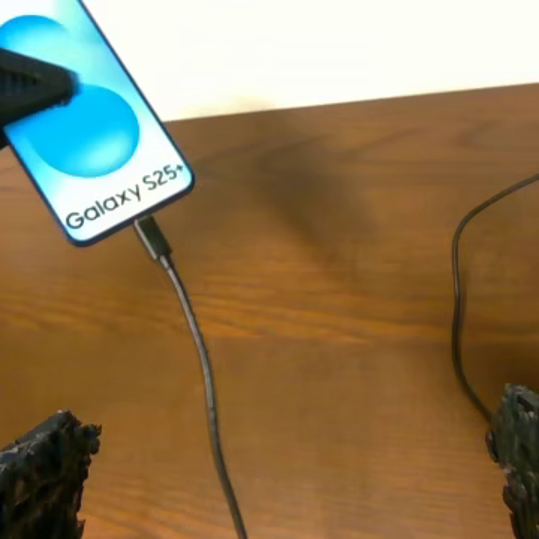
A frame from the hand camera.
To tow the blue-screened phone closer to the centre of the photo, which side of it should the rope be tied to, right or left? right
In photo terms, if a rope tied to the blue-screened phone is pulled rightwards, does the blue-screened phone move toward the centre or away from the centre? toward the centre
